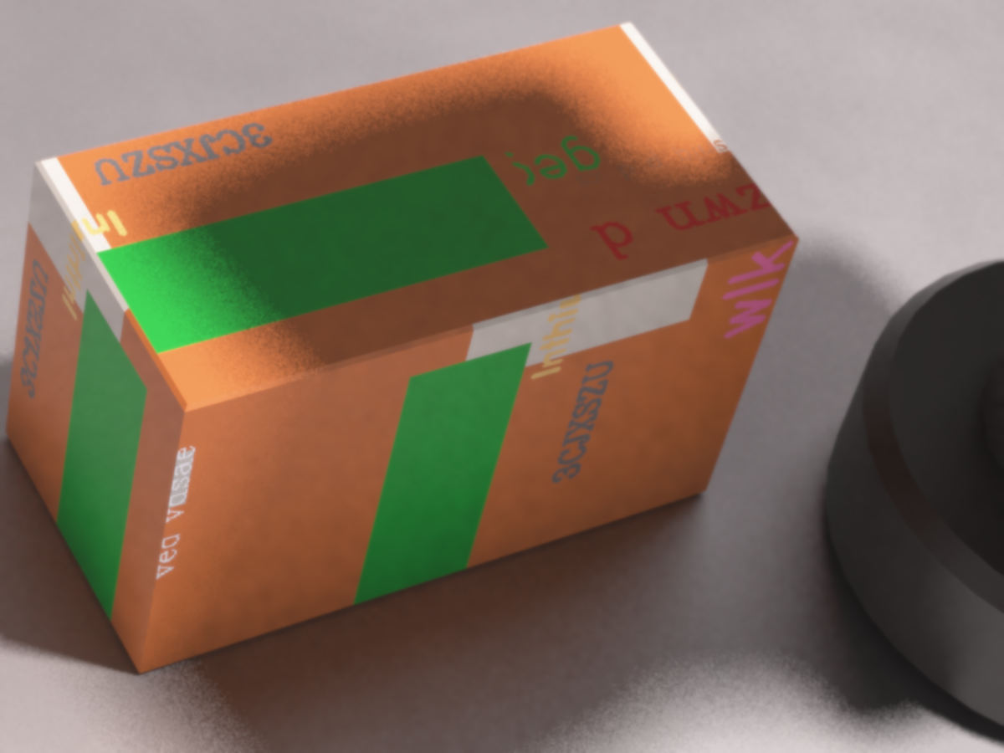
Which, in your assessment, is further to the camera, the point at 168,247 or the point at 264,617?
the point at 264,617

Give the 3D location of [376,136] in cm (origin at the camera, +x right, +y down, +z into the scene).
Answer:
(-2.2, -4.3, 54.9)

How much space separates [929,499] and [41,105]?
20.8 cm

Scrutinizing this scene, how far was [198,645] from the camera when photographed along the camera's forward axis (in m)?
0.552

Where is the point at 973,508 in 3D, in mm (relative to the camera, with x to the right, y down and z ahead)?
(88, 25, 568)

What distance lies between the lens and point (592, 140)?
22.03 inches

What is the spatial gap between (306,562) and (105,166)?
8.0 cm

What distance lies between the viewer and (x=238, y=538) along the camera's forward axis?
20.99 inches

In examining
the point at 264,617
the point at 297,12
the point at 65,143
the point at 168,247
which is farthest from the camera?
the point at 297,12

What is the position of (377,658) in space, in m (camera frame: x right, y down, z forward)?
(-0.023, 0.052, 0.563)

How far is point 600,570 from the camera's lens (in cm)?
58.7

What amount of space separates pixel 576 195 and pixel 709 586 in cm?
8.8

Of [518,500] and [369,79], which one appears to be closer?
[518,500]

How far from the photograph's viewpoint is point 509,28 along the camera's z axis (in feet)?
2.262

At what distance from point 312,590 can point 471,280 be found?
0.227 feet

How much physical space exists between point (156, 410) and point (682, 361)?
10.7 centimetres

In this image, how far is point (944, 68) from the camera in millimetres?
709

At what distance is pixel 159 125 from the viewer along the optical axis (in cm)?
64.7

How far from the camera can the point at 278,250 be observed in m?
0.525

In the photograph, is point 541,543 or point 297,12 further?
point 297,12

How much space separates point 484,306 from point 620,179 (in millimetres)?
44

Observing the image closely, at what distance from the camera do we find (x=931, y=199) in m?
0.678

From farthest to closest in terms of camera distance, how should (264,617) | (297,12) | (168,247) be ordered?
(297,12)
(264,617)
(168,247)
